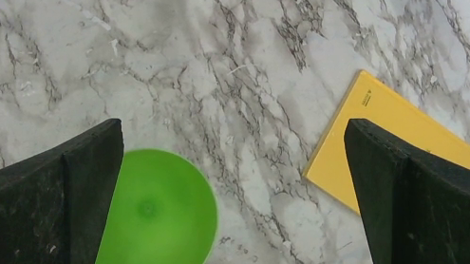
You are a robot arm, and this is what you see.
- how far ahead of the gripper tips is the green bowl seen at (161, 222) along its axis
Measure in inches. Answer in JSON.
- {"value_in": 0.8}
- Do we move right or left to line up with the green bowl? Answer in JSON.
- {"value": "left"}
